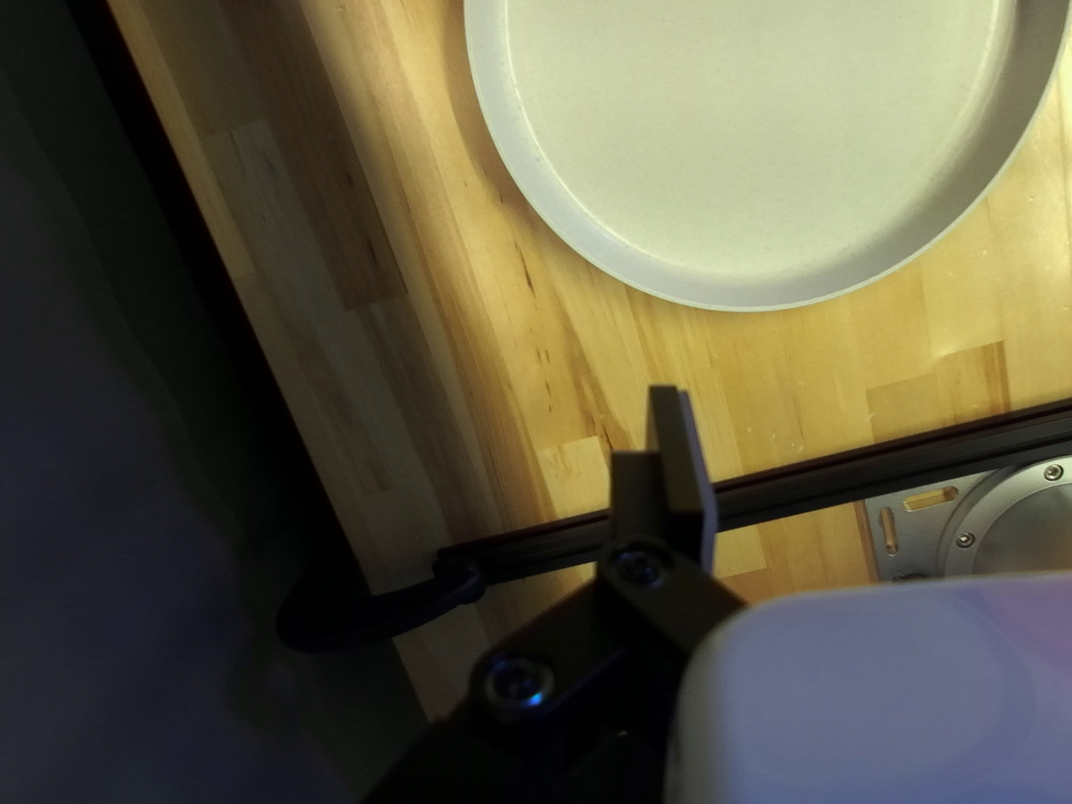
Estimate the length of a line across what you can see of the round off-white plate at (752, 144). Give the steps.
Physical size ≈ 22.4 cm
Opposite edges: (501, 155), (1011, 155)
Size in the image = 1011 − 501 = 510 px
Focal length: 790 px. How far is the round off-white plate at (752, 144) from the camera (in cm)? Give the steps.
Distance = focal length × physical size ÷ size in the image = 790 × 22.4 ÷ 510 = 34.7 cm
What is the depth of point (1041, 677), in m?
0.069
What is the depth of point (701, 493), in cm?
11.2
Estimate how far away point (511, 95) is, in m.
0.350
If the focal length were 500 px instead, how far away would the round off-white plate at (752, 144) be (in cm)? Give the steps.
Distance = focal length × physical size ÷ size in the image = 500 × 22.4 ÷ 510 = 22.0 cm
